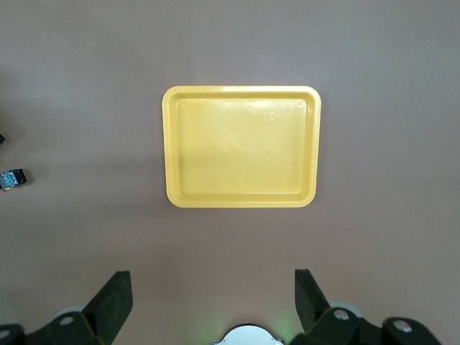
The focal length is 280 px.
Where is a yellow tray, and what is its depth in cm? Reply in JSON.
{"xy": [241, 143], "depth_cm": 62.8}
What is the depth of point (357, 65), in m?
0.584
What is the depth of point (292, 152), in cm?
63.1
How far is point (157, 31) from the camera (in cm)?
57.6
